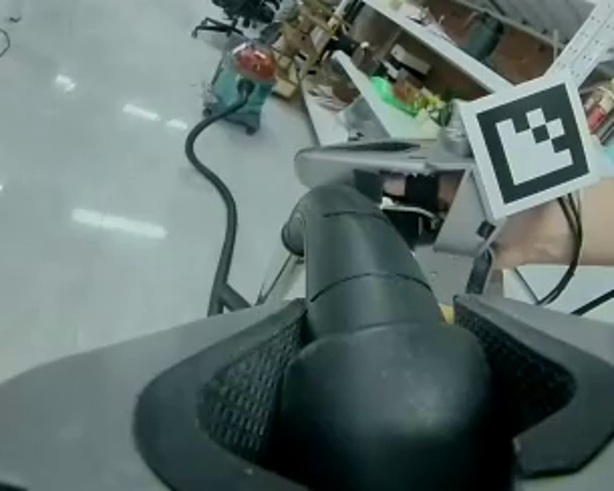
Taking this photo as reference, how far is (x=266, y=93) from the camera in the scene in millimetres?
1643

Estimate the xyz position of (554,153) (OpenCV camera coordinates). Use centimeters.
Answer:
(12.5, -4.0, 11.8)

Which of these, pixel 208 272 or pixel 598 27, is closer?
pixel 598 27

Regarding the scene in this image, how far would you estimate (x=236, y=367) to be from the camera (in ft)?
0.288

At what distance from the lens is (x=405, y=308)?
101mm

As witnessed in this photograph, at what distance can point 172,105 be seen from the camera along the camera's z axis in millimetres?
1541

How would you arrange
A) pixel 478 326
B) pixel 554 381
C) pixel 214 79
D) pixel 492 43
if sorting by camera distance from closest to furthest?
pixel 554 381
pixel 478 326
pixel 492 43
pixel 214 79

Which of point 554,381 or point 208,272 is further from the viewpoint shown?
point 208,272

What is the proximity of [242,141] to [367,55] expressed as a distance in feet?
3.009

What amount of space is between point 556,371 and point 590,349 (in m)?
0.012

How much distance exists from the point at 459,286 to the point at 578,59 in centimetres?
89.6

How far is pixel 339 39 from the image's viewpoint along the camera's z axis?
191.1cm

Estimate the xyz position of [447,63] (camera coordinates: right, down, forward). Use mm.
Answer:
(949, -1236, 1688)

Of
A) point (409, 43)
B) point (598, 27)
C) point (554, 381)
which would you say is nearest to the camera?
point (554, 381)

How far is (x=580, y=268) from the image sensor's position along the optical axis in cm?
61.2

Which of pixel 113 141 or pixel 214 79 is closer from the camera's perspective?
pixel 113 141

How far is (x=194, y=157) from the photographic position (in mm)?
1379

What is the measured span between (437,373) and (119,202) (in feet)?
4.087

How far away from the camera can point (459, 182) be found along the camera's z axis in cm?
16.2

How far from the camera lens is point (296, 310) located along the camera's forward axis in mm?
115

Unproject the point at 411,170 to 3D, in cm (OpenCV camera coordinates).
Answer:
(6.1, -4.3, 16.9)

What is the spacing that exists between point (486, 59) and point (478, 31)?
0.444 ft

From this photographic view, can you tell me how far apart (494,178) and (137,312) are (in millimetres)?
1006
